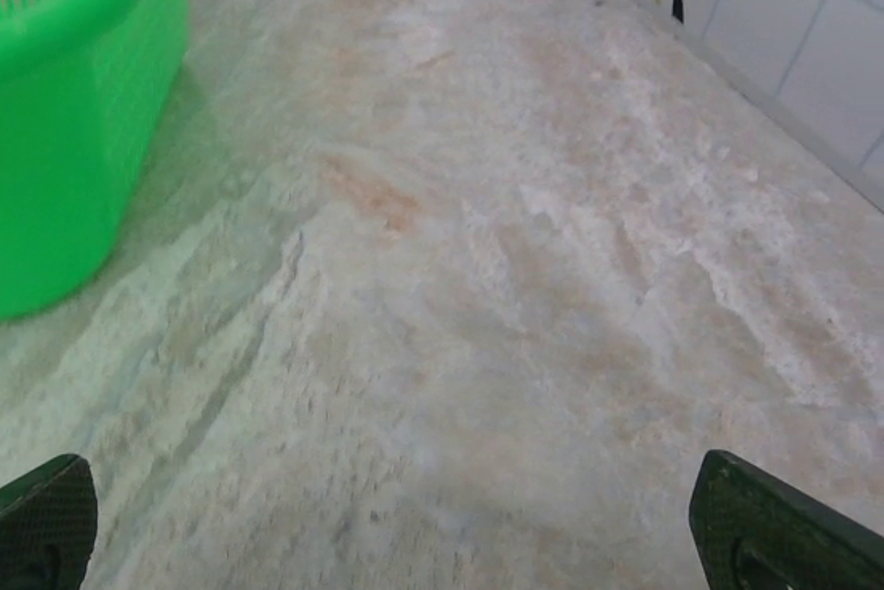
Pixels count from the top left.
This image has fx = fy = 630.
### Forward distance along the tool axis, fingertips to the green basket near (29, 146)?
about 7.6 centimeters

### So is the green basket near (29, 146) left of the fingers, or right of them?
left

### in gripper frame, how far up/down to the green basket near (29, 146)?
3.2 centimeters up

